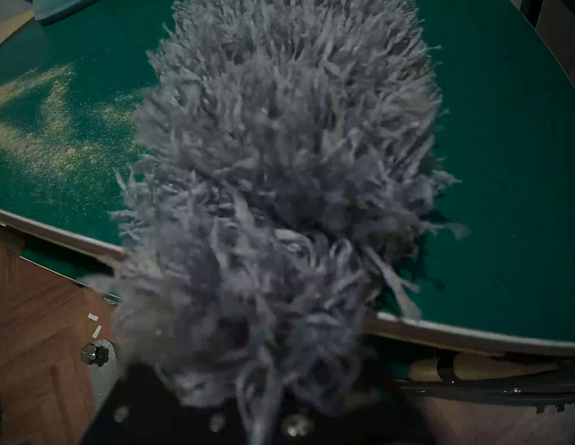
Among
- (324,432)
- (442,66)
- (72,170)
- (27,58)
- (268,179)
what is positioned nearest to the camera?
(324,432)

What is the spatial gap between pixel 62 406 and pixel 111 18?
3.571ft

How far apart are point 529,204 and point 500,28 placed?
0.196 m

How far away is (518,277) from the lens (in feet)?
0.330

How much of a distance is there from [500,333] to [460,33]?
0.220 m

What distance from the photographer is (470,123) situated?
0.140m

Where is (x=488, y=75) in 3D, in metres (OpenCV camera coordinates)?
(0.132, -0.094, 0.162)

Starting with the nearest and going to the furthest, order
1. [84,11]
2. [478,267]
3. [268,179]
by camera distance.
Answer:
[268,179], [478,267], [84,11]

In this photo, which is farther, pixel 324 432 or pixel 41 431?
pixel 41 431

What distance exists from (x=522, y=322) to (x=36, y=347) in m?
1.279

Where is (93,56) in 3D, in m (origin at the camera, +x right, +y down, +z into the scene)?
(-0.183, -0.160, 0.218)

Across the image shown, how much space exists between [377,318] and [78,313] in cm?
113.1

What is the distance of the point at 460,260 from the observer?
105 mm

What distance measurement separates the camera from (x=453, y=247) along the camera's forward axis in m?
0.108

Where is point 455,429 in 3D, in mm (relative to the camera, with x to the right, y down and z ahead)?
(434, 522, 615)

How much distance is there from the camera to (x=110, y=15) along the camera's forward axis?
10.79 inches

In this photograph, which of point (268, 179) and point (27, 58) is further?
point (27, 58)

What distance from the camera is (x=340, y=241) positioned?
78mm

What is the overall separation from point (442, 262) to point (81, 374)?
3.573 feet

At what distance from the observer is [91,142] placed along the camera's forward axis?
152 millimetres

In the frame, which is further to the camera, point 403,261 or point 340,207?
point 403,261

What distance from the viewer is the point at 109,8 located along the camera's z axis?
0.291 meters

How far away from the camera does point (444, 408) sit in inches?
25.79
